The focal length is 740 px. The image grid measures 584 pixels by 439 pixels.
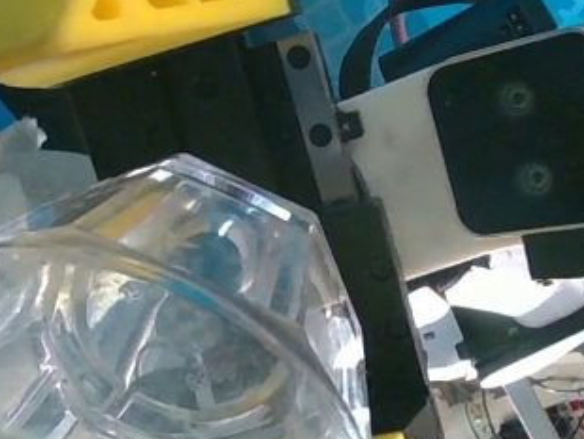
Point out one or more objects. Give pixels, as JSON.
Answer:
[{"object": "clear cup", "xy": [34, 407]}]

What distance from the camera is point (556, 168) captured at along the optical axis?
6.32 inches

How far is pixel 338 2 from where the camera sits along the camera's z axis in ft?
2.331

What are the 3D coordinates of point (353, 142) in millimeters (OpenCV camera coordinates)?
(17, -20, 196)

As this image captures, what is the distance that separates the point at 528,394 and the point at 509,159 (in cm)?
78.5

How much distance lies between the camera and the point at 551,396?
915mm

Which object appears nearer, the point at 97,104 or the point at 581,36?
the point at 581,36

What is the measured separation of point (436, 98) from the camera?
0.176 metres

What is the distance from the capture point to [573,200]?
160 mm

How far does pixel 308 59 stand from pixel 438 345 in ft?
1.231

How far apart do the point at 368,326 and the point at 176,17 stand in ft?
0.300

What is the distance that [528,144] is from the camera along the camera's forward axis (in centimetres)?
16.3

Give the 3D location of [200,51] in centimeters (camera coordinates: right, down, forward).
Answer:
(-2.2, -4.0, 18.0)

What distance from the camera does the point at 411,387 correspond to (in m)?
0.183

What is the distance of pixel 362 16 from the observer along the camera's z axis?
0.715 meters

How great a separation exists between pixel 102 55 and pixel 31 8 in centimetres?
1.9
